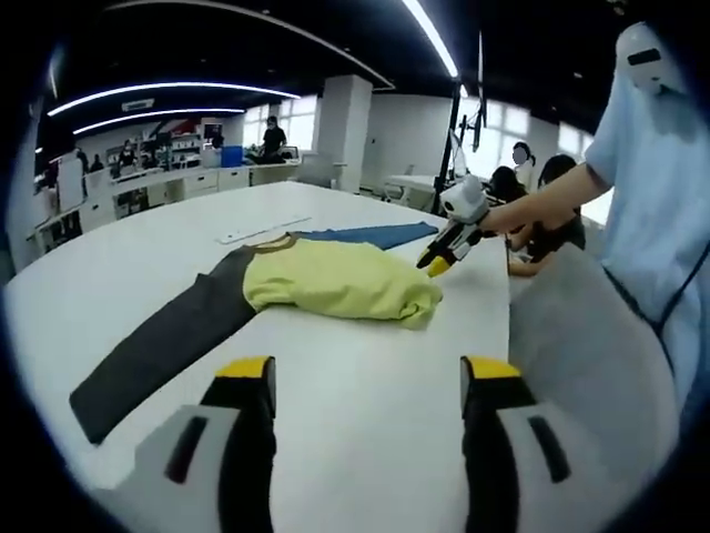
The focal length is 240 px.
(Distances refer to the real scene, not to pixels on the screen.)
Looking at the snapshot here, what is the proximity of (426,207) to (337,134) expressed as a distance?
268.4 cm

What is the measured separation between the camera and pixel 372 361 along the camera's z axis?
0.246 meters

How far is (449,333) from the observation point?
0.301 m

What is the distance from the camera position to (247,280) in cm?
33.7

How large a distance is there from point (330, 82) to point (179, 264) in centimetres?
503.0

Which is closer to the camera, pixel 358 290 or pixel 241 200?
pixel 358 290

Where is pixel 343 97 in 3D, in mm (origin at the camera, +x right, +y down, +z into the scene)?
(-446, -3202, 3749)

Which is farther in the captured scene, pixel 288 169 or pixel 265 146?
pixel 265 146

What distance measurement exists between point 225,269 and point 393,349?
1.006 feet

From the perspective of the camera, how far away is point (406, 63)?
309.9 centimetres

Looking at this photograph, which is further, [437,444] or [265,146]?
[265,146]

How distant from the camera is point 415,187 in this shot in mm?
2295

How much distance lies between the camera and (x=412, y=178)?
2.621 meters

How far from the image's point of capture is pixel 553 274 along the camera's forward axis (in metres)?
0.306

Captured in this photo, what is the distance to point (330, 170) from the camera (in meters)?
2.978

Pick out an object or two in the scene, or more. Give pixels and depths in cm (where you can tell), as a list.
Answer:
- pale blue shirt (656, 189)
- white table (367, 444): 15.5 cm
- dark grey sleeve (155, 344)
- blue sleeve (367, 234): 60.1 cm
- thin pale strip (260, 230): 54.8 cm

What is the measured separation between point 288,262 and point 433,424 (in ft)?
1.129

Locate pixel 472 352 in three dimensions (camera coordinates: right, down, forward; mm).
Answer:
(139, 120, 269)
